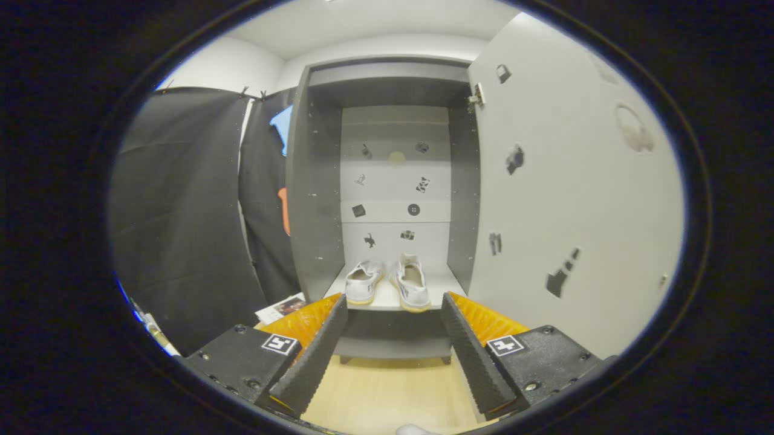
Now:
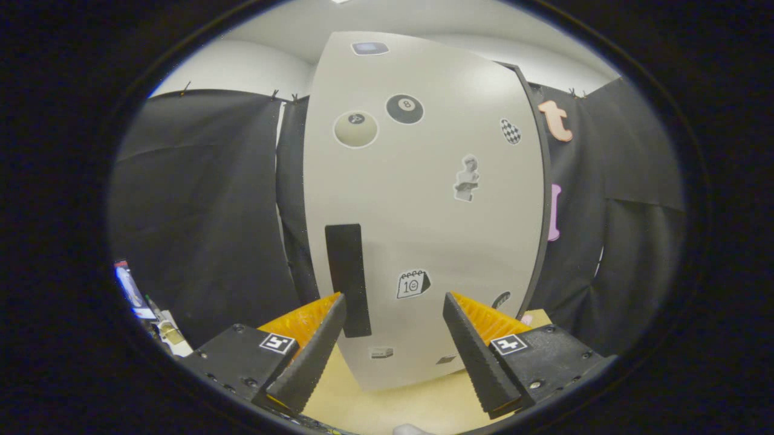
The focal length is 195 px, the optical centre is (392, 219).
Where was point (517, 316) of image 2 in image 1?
hidden
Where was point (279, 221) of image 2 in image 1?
[242, 219]
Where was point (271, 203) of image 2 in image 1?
[235, 201]
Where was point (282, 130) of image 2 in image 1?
[247, 128]
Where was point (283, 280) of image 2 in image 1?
[248, 280]
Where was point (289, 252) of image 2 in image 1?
[253, 251]
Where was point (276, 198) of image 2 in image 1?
[239, 196]
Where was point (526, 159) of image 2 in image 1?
moved
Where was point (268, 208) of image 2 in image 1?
[231, 206]
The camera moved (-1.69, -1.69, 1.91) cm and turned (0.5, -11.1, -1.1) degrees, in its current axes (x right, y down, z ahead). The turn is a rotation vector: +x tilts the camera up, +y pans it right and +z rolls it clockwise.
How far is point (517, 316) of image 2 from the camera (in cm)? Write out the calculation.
Same point in image 1: hidden, so can't triangulate
Depth ≈ 31.6 cm
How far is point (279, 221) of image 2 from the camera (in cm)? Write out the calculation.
Same point in image 1: (242, 219)
Lens distortion: too large to triangulate
Depth ≈ 96.0 cm
